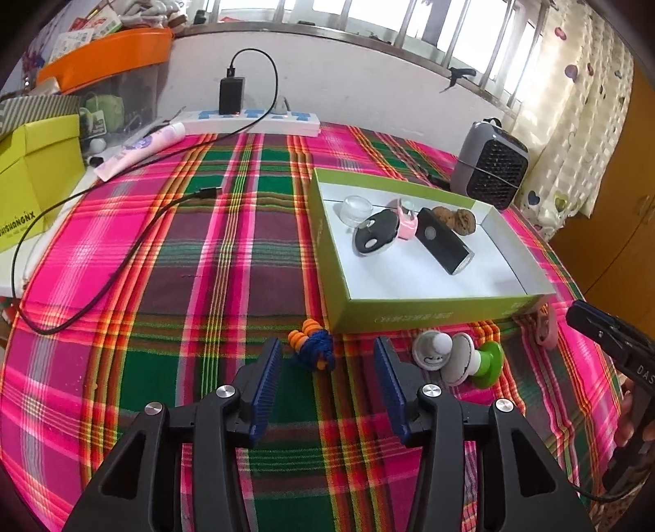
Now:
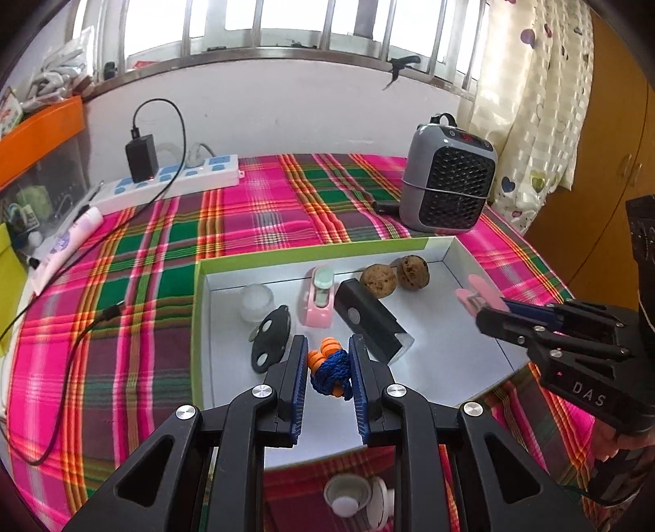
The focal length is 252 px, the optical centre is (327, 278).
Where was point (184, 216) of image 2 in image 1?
[272, 146]
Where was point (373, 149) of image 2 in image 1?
[422, 141]
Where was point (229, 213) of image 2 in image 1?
[315, 153]
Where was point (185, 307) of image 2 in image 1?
[285, 201]
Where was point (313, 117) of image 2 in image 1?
[378, 102]
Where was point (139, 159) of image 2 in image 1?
[230, 95]
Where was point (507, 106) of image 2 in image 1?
[544, 129]
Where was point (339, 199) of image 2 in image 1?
[402, 166]
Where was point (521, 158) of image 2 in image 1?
[548, 177]
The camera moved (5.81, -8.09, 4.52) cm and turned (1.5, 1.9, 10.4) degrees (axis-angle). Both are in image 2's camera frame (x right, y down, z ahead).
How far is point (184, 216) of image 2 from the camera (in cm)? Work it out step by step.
Match in image 1: (272, 146)
Lens distortion: too large to triangulate
Estimated depth ≈ 26.8 cm
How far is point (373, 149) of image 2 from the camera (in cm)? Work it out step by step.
Match in image 1: (422, 141)
Lens distortion: too large to triangulate
Estimated depth ≈ 54.5 cm
